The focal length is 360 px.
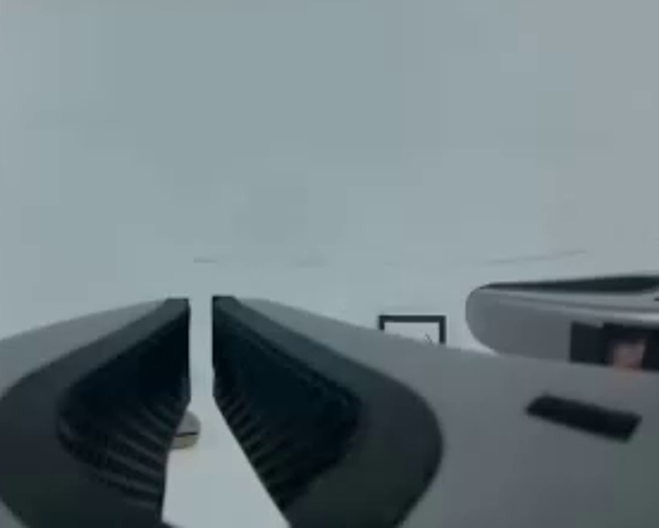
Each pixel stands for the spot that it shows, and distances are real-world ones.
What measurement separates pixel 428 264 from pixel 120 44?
3.622ft

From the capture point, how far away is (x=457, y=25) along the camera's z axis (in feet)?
2.889

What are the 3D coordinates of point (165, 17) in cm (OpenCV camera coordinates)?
(-46.5, -73.6, 83.6)

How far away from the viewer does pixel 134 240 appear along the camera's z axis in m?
0.922

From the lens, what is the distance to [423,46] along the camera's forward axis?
885 mm

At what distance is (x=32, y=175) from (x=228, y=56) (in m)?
0.773

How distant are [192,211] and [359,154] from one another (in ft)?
1.524

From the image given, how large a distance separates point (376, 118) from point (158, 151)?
60.3 cm

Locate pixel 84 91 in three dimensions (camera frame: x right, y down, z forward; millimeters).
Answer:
(-754, -508, 857)

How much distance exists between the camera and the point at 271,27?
85.8cm

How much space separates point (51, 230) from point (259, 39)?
88.5 cm

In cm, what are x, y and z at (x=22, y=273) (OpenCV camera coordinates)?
(-96.0, 10.9, 92.7)

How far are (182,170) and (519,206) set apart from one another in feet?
2.905

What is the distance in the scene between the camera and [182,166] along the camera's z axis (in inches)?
35.44

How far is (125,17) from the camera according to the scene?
0.827 meters

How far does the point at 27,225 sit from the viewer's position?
907 millimetres

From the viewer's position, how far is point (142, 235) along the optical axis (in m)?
0.921

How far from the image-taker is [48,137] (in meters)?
0.870
